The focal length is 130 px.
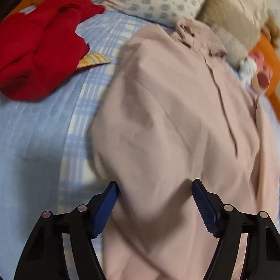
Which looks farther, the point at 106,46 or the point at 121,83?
the point at 106,46

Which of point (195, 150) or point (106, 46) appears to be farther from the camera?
point (106, 46)

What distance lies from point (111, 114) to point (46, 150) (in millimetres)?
89

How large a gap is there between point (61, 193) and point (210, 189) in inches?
6.52

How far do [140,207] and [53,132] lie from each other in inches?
5.15

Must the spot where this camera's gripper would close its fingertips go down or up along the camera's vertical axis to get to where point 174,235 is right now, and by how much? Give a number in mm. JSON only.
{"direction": "down", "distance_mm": 50}

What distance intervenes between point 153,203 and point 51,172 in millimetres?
114

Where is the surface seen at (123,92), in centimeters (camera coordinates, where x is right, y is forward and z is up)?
(-2.0, 14.5, 5.4)

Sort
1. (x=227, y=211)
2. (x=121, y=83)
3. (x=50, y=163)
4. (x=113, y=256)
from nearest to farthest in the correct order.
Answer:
(x=227, y=211), (x=113, y=256), (x=50, y=163), (x=121, y=83)

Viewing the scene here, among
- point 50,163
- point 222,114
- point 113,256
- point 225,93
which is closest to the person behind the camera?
point 113,256

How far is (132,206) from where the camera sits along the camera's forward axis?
0.362 feet

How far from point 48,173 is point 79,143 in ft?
0.17

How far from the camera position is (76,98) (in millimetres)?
159

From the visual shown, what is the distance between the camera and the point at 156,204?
11.0cm

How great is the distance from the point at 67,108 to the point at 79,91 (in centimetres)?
2.9

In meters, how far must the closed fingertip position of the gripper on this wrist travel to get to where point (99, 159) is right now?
0.06

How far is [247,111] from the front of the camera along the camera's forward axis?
24.5cm

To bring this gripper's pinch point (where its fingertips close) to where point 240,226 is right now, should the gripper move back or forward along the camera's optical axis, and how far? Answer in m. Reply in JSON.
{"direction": "back", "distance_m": 0.081}

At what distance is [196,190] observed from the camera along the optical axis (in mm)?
104

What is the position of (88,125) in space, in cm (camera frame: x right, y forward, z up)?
(-6.3, 15.1, 1.8)

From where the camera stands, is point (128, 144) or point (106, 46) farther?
point (106, 46)

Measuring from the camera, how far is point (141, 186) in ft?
0.37

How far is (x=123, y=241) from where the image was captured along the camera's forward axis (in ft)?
0.36

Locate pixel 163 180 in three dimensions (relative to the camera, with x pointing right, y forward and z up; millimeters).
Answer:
(21, 114, -36)

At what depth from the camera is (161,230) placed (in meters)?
0.11

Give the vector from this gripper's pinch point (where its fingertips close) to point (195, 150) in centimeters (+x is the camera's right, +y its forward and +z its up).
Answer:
(4.7, 0.7, 3.1)

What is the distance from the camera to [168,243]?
99 millimetres
